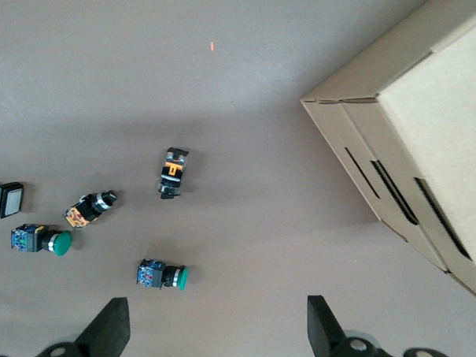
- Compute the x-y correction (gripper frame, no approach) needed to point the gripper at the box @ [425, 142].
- Right 14.6 centimetres, up 8.8 centimetres.
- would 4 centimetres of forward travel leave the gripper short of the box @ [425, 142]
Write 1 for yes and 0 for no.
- 1
